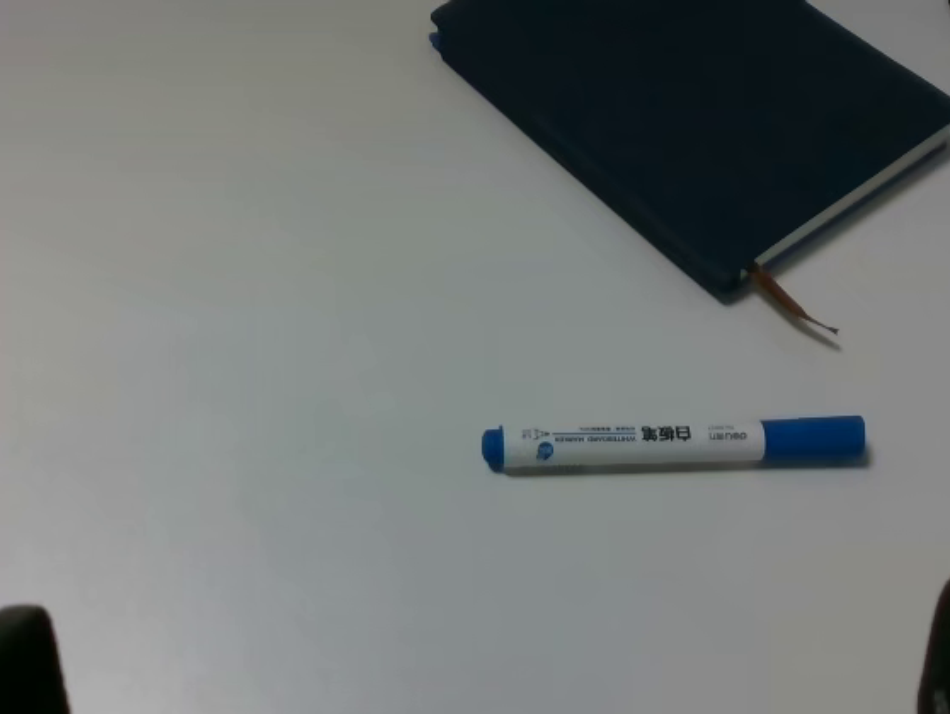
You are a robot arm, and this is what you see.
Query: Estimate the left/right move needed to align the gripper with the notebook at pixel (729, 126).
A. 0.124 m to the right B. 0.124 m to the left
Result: A
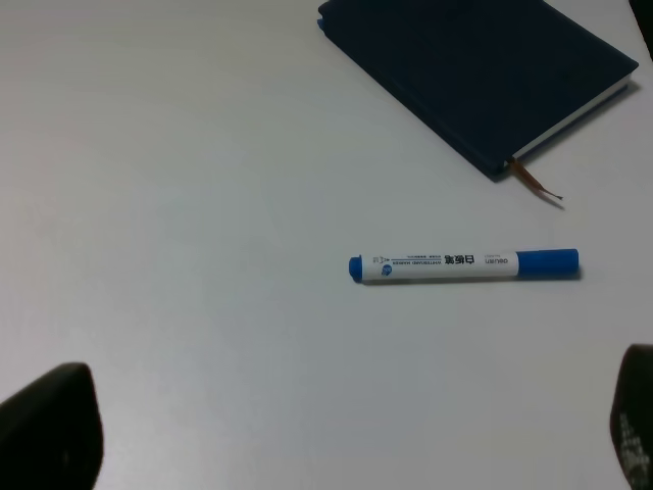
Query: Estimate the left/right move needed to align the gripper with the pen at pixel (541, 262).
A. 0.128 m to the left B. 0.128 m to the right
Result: B
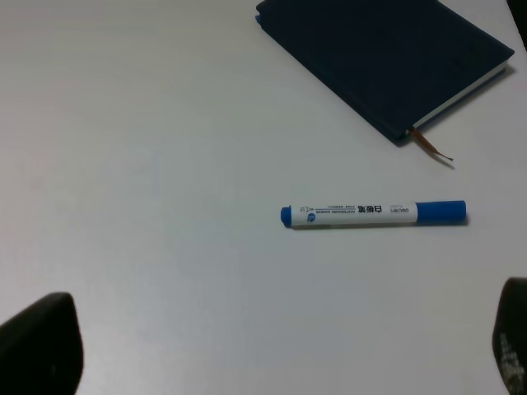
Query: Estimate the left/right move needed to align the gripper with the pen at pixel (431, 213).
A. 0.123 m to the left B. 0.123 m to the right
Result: B
